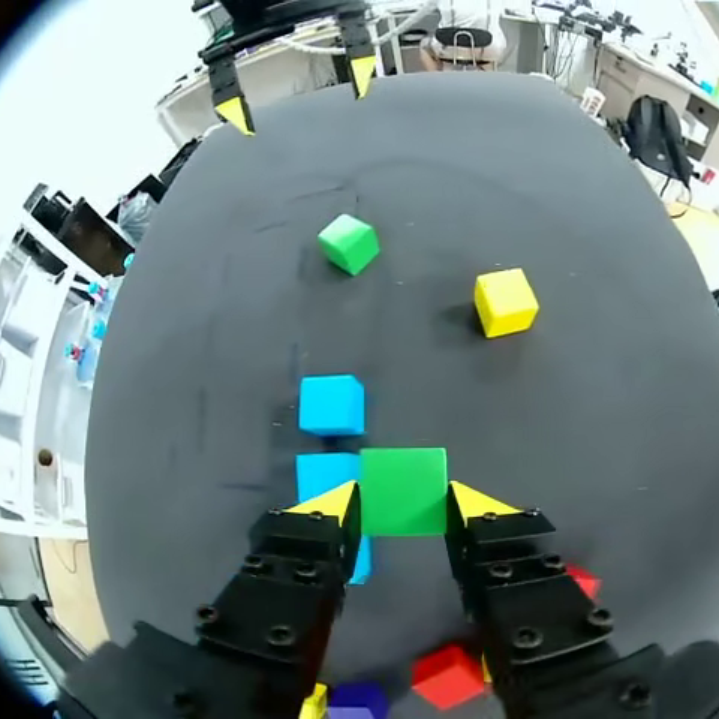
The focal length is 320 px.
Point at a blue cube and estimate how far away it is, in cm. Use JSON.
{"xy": [333, 397], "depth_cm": 16.9}
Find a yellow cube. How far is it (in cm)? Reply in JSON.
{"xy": [505, 300], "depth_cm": 17.6}
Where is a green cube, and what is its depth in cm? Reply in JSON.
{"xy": [403, 483], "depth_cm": 10.1}
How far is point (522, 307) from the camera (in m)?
0.17
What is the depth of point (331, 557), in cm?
6.4
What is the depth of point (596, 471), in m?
0.16
